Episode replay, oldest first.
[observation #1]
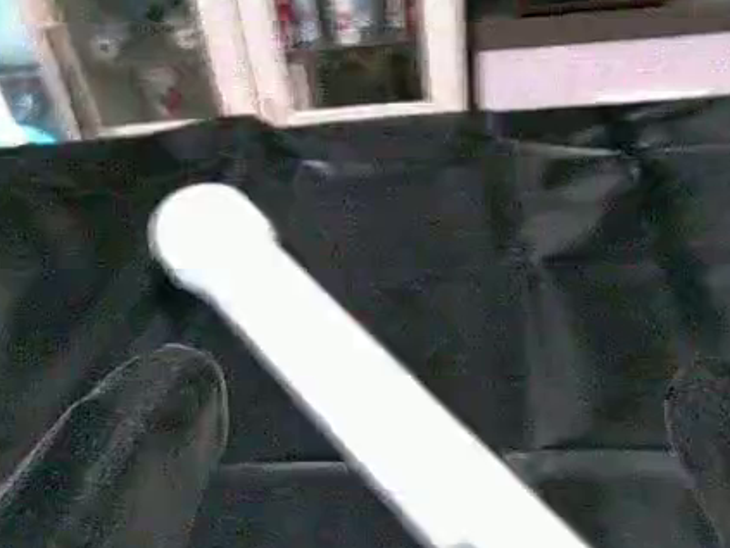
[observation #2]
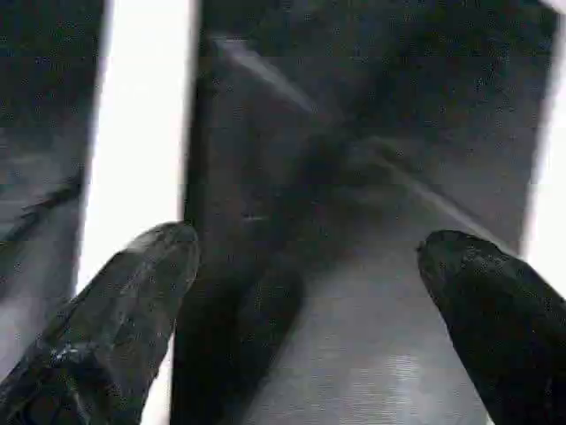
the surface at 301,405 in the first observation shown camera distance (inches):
10.9
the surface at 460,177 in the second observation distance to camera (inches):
8.2
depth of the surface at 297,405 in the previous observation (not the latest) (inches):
11.0
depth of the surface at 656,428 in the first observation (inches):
9.6
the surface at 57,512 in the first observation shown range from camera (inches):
2.6
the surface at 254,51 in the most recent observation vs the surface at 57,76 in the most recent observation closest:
surface at 57,76 in the most recent observation
